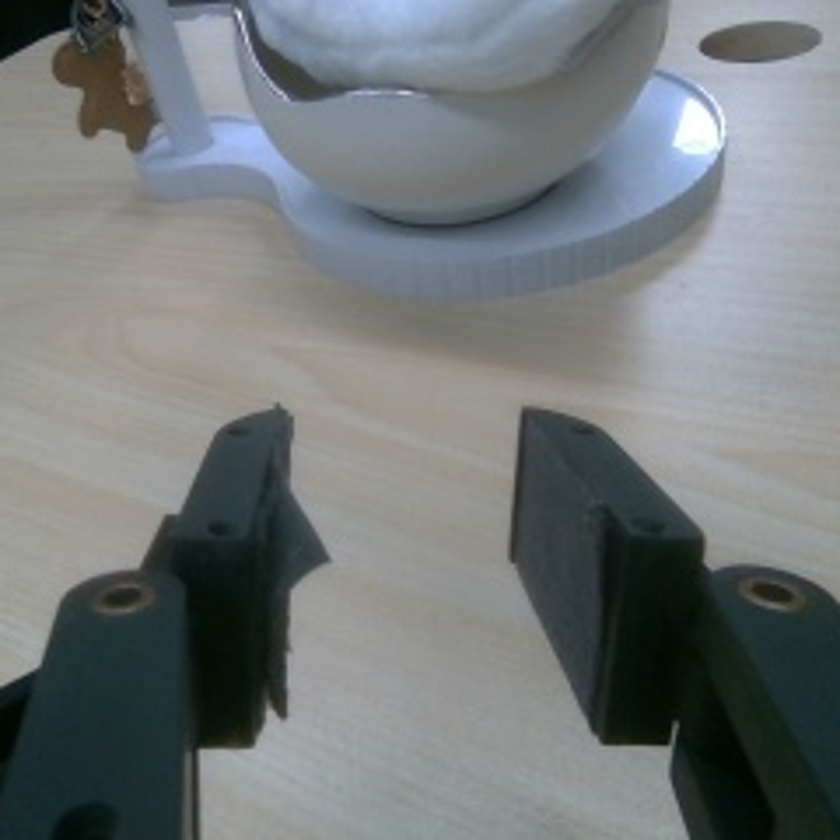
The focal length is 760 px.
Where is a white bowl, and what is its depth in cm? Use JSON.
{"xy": [435, 159], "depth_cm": 21.3}
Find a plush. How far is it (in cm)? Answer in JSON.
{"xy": [432, 43], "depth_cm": 18.5}
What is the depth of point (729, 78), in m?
0.321
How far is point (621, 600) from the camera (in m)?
0.074
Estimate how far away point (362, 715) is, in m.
0.155
